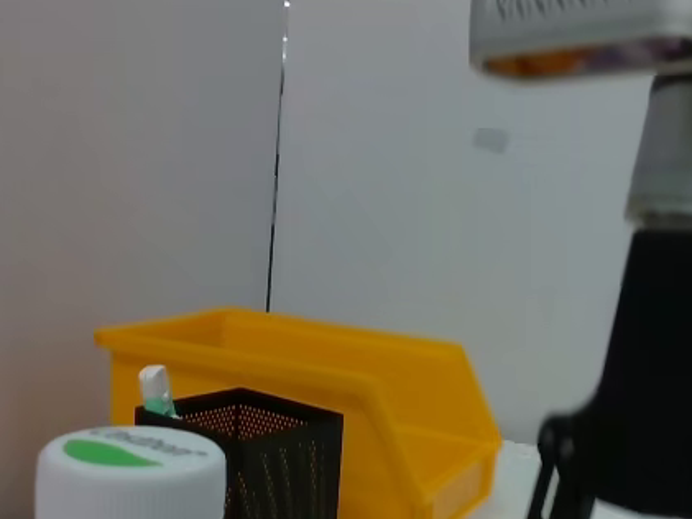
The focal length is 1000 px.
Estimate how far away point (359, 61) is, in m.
0.894
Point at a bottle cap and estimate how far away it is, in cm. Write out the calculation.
Location: (130, 496)
Edge pixels: (36, 500), (224, 500)
Span in pixels = 224 − 36 = 188 px
Physical span ≈ 3.1 cm
Distance from the camera = focal length × physical span / span in pixels = 1000 × 3.1 / 188 = 16.5 cm
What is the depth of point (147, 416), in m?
0.455
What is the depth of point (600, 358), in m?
0.877
